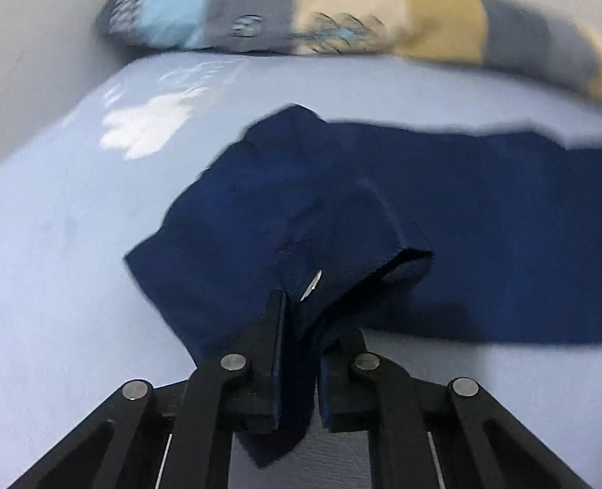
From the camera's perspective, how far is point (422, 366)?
12.8cm

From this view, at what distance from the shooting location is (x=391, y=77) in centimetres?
35.0

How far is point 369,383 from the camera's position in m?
0.075

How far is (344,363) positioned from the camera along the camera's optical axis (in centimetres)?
8.5

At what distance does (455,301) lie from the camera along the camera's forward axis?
0.143 meters

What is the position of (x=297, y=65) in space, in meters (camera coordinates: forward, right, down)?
(0.380, -0.005, -0.235)

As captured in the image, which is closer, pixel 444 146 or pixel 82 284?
pixel 82 284

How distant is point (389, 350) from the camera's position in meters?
0.134

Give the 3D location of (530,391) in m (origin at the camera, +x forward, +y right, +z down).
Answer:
(0.113, 0.109, 0.073)

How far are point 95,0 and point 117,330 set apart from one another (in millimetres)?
570

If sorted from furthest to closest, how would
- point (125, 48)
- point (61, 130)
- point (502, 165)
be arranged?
point (125, 48) → point (61, 130) → point (502, 165)

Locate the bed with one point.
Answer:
(12, 303)

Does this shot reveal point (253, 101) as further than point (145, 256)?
Yes

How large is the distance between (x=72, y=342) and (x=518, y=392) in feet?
0.739

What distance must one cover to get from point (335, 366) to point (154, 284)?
11.2 centimetres

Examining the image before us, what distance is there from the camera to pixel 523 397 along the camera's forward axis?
0.112 metres

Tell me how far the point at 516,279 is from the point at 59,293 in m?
0.262

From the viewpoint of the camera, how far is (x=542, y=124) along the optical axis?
28.5cm
